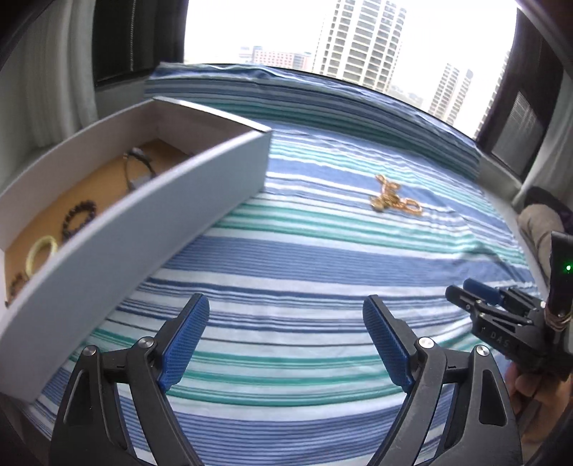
the spot at pixel (115, 169) vs the spot at pixel (404, 294), which is further away
the spot at pixel (115, 169)
the spot at pixel (167, 131) vs the spot at pixel (258, 272), which is further away
the spot at pixel (167, 131)
the spot at pixel (335, 319) vs the spot at pixel (323, 89), which is further away
the spot at pixel (323, 89)
Tell me if the spot at pixel (383, 106) is nearer to the camera than 90 centimetres. Answer yes or no.
yes
In three-dimensional space, how far apart are the spot at pixel (383, 106) and the spot at pixel (258, 272)?
58.1 centimetres
For the log: distance between the spot at pixel (167, 131) and the spot at pixel (115, 169)?
12.9 centimetres
